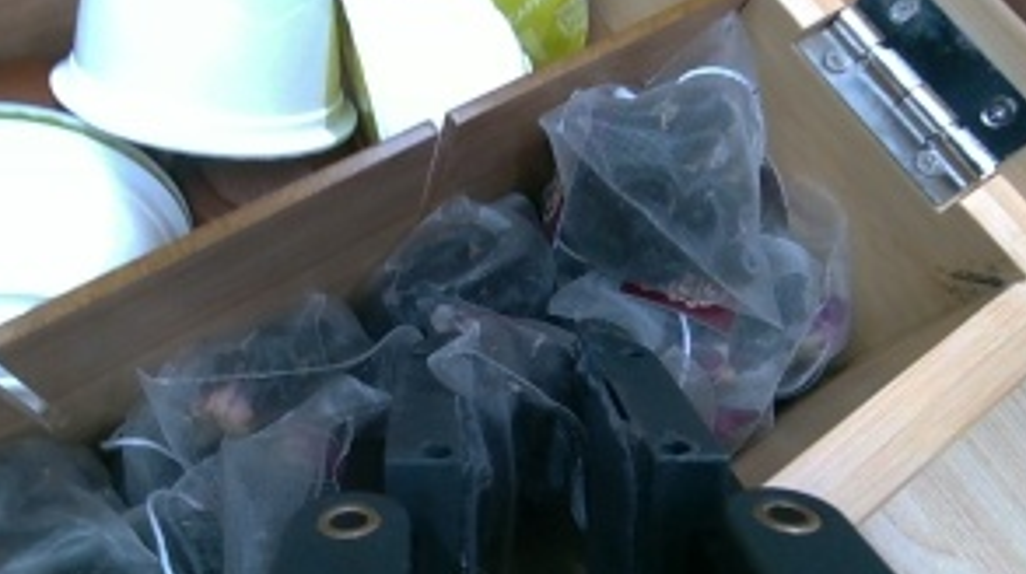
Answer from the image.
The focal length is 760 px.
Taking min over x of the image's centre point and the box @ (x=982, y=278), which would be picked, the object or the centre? The centre
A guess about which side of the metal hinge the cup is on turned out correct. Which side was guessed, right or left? Left
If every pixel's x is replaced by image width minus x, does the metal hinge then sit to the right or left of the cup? Left
